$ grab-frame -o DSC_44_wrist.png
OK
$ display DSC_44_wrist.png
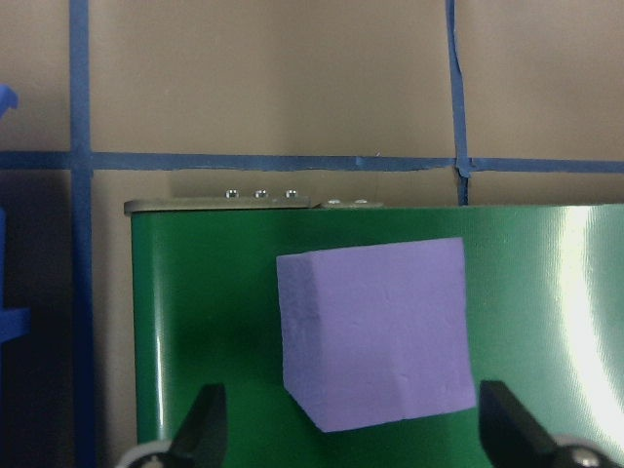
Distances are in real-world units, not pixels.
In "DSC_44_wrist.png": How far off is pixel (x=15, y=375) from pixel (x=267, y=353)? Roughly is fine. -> Best guess: 6 inches.
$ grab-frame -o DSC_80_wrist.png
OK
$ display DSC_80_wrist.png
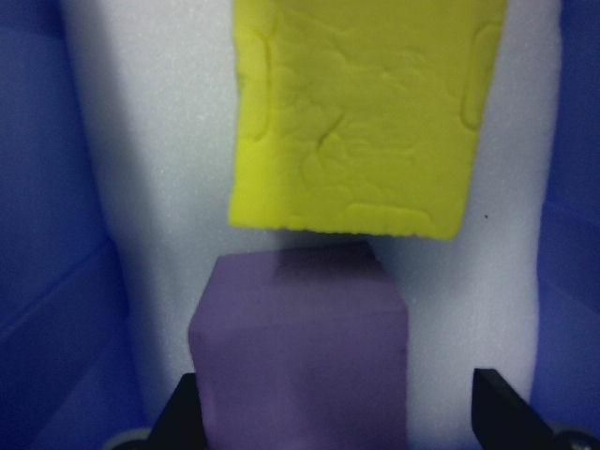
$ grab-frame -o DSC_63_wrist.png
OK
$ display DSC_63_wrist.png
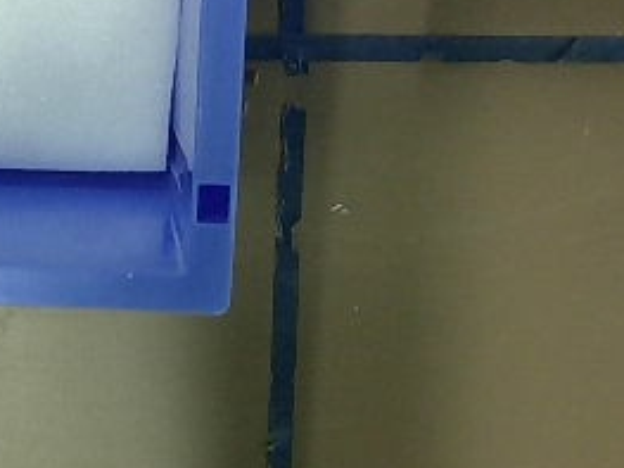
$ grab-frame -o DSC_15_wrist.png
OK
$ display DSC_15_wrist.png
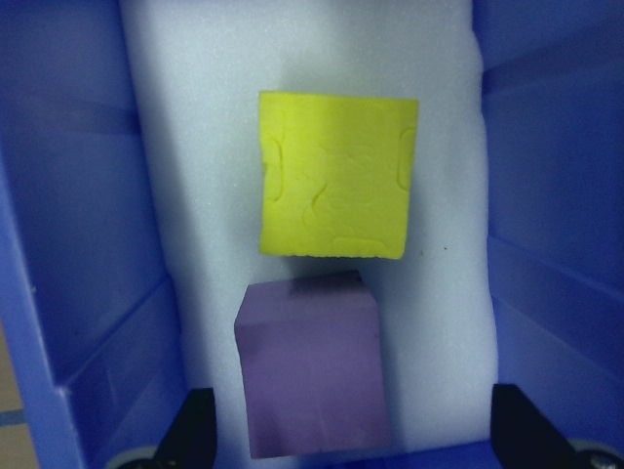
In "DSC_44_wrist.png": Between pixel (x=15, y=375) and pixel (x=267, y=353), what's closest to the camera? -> The nearer one is pixel (x=267, y=353).
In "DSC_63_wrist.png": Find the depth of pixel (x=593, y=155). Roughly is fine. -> Depth: 17 inches.
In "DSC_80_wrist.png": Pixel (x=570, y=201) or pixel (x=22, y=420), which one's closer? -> That's pixel (x=22, y=420).
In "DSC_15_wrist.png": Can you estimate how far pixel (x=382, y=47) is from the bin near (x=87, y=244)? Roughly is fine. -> The distance is about 6 inches.
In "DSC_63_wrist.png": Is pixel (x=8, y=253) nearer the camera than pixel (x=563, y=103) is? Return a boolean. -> True
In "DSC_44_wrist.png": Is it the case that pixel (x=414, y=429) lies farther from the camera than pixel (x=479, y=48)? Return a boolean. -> False
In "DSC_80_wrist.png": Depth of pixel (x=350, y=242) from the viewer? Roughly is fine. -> I'd estimate 7 inches.
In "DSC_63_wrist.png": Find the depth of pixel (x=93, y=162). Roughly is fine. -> It's roughly 15 inches from the lens.
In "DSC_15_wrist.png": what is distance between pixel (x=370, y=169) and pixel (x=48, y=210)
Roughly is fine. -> Best guess: 4 inches.
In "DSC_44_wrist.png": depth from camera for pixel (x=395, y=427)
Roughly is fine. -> Estimated at 8 inches.
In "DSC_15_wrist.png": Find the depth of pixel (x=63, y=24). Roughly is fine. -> That's 6 inches.
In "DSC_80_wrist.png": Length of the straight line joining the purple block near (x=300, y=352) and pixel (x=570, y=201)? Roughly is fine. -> Straight line: 4 inches.
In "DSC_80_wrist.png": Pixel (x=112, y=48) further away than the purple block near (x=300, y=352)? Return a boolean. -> True
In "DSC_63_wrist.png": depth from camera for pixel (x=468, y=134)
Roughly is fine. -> Maybe 17 inches.
